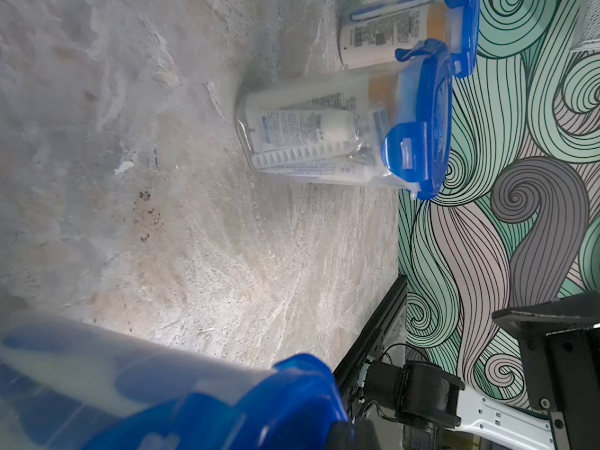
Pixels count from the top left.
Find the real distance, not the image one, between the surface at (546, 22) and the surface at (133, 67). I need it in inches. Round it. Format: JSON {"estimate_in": 25}
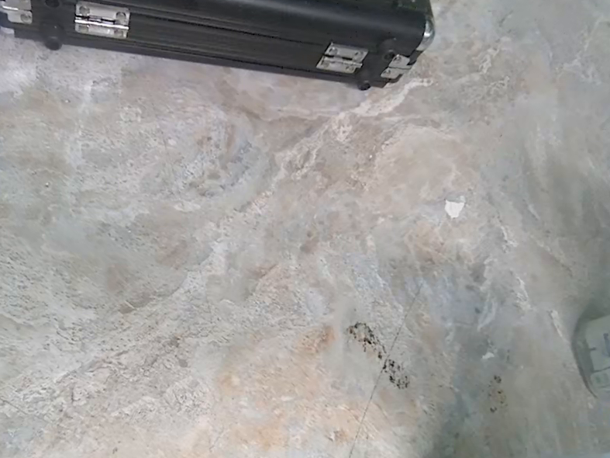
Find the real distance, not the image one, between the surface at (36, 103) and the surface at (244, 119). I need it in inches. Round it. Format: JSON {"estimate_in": 6}
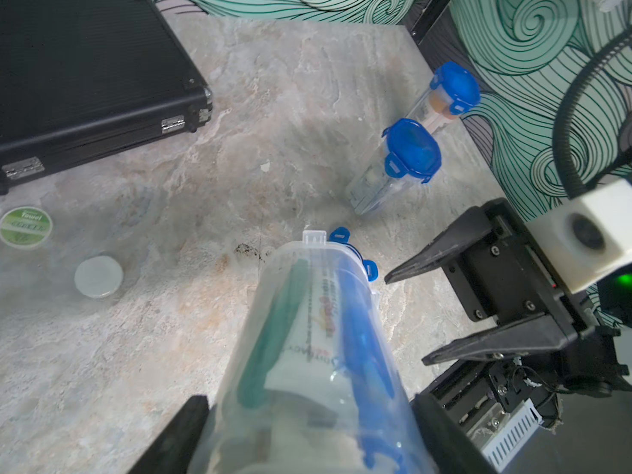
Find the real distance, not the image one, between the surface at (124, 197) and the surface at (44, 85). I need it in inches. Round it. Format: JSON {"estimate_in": 5}
